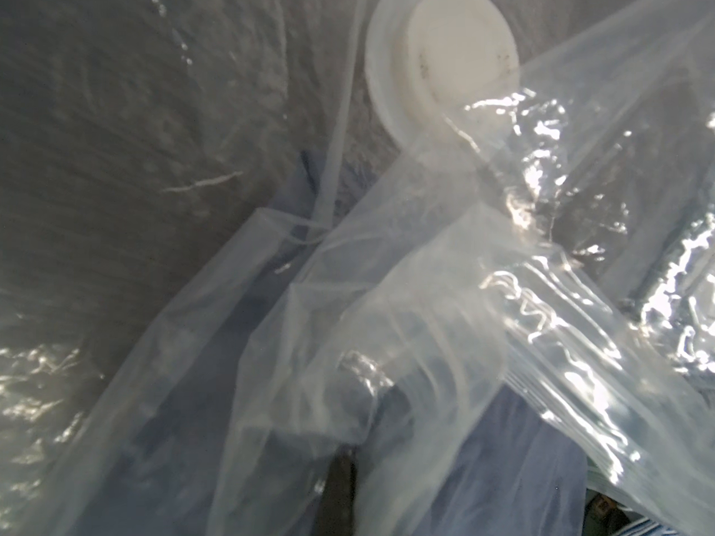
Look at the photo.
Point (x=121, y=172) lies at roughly ninety-six millimetres from the camera.
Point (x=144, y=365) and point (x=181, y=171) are fifty-five millimetres apart.
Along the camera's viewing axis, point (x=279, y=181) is one hundred twenty-two millimetres out.
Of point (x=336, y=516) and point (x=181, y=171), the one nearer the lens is point (x=336, y=516).
